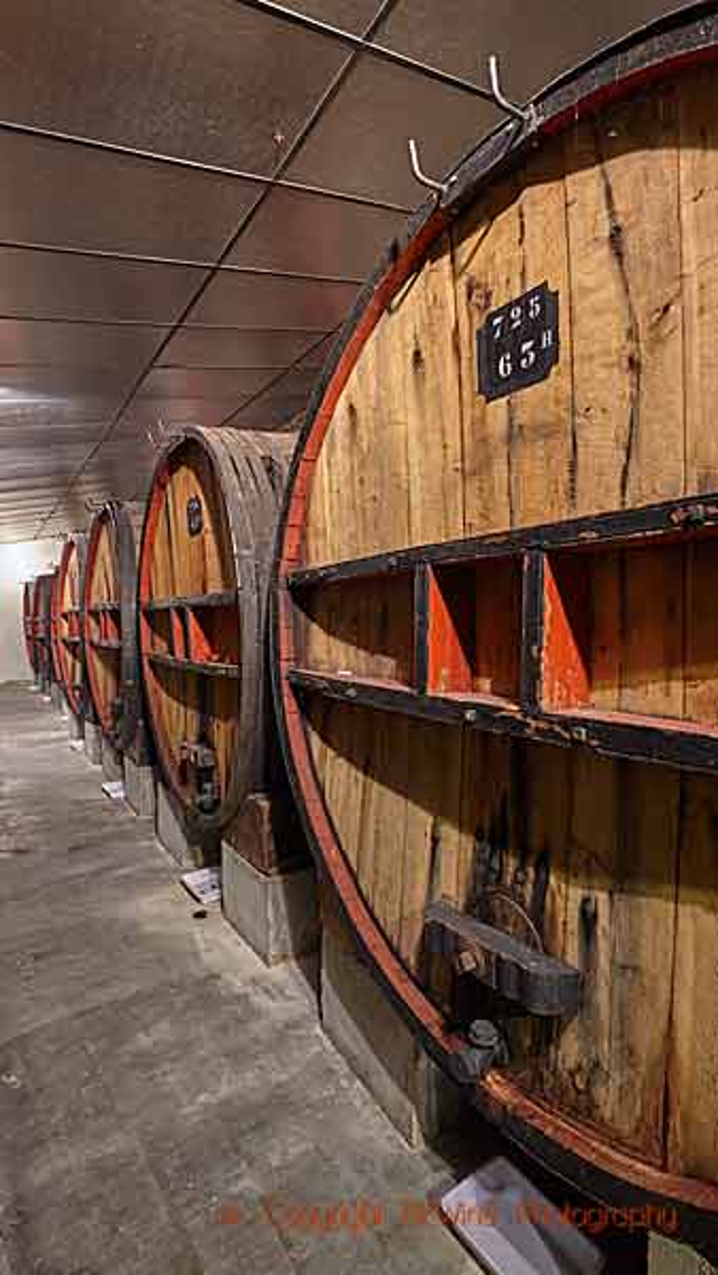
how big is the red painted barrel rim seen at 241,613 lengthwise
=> That's around 2.01 meters.
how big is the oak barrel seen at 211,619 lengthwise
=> That's around 2.27 meters.
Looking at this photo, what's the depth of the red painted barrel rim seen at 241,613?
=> 3.78 meters or so.
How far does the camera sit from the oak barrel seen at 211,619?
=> Roughly 4.62 meters from the viewpoint.
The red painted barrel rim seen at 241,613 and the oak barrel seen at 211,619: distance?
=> I get 0.90 meters.
